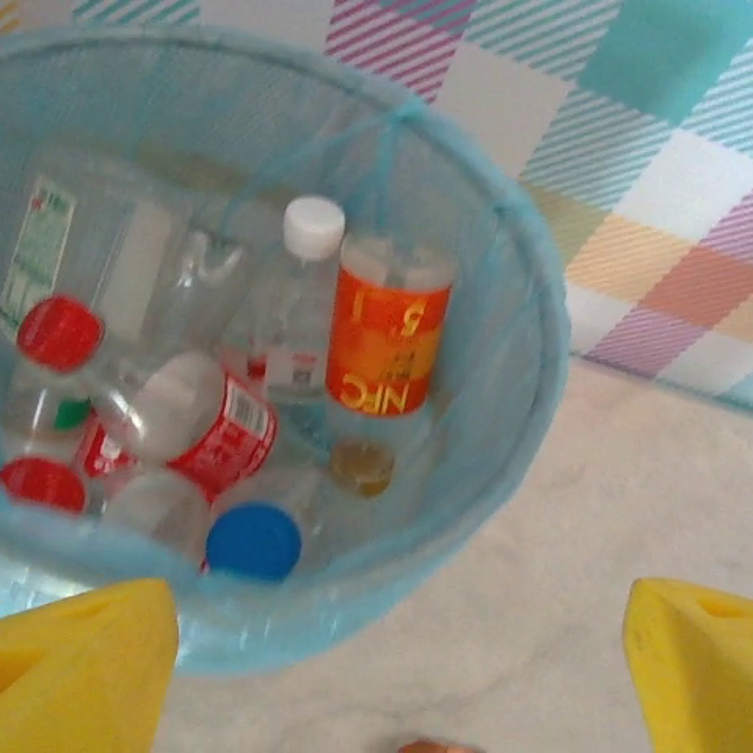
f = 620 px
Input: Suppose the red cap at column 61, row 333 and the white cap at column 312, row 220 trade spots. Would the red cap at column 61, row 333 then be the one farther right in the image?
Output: Yes
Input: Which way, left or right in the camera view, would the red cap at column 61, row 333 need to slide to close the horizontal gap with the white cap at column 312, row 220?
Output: Right
